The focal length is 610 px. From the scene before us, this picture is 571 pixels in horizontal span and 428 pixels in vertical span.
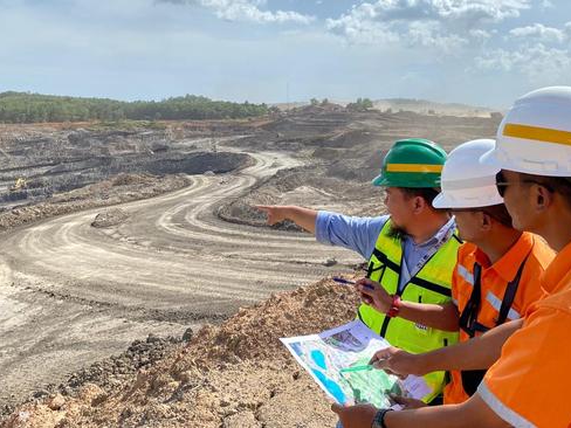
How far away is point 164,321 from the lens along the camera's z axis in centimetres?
1063

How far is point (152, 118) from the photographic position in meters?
72.9

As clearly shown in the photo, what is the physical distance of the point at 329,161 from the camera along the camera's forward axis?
102 ft

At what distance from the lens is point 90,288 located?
12.5 meters

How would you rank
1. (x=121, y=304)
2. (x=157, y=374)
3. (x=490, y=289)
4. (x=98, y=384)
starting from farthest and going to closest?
1. (x=121, y=304)
2. (x=98, y=384)
3. (x=157, y=374)
4. (x=490, y=289)

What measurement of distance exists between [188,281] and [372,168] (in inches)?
545

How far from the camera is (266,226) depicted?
17413mm

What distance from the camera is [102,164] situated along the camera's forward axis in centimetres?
3370

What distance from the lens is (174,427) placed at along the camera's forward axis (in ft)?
13.6

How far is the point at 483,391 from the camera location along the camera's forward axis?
1.44m

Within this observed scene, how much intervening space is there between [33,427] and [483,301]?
4.69 meters

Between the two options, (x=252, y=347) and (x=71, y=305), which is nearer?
(x=252, y=347)

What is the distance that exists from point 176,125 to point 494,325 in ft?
167

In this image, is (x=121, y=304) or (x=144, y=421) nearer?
(x=144, y=421)

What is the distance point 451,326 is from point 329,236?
3.30ft

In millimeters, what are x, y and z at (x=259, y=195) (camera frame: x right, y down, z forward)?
(-941, -647, 21652)

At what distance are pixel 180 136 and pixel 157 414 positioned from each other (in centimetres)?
4474

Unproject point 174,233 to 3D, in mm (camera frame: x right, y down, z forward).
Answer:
(-3172, 553, 17338)

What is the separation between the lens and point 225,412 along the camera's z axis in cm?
433

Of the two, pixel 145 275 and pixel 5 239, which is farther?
pixel 5 239

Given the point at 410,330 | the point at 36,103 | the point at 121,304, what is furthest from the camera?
the point at 36,103

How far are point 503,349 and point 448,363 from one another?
635 mm

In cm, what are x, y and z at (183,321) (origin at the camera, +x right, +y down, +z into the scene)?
(-179, 187, 1058)
